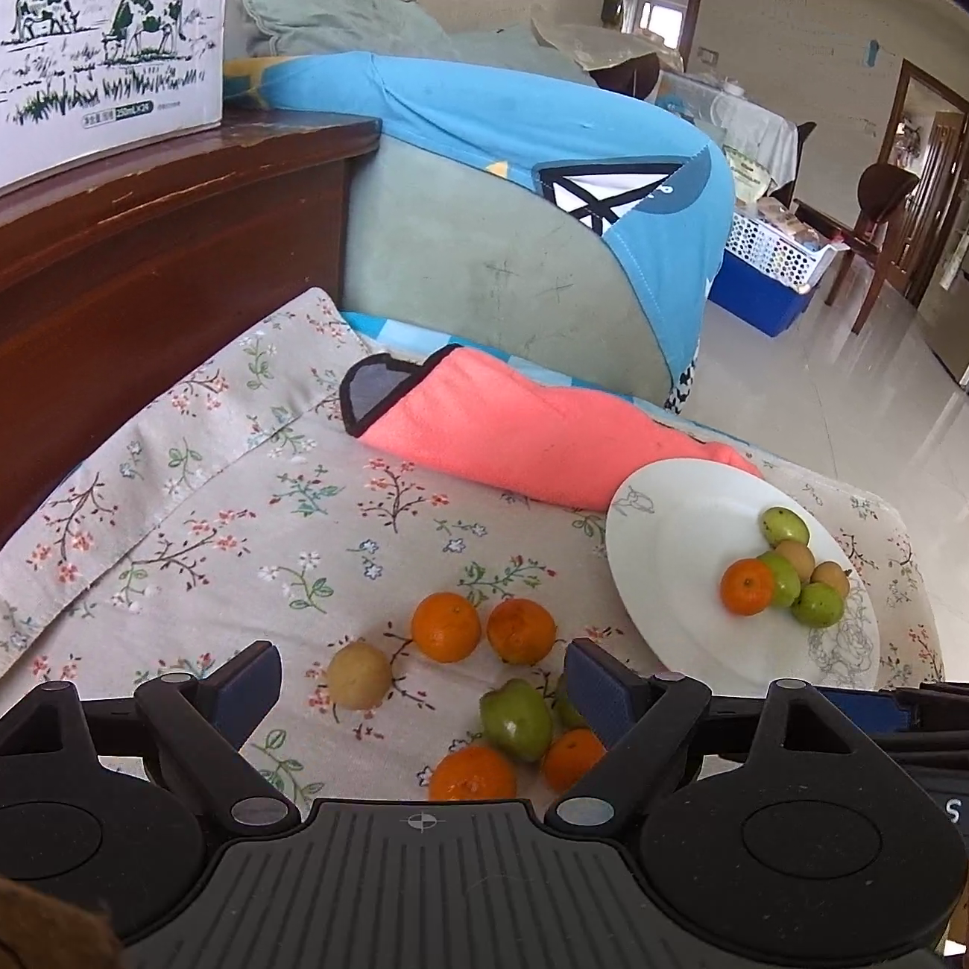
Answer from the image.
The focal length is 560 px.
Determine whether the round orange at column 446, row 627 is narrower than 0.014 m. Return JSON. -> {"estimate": false}
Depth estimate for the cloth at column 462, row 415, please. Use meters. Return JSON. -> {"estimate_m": 0.339}
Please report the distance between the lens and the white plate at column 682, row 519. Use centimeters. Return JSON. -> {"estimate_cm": 32.4}
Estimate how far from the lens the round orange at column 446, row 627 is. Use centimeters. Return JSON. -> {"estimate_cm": 23.6}
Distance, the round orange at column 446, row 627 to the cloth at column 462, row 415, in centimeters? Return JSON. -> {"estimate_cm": 15.1}
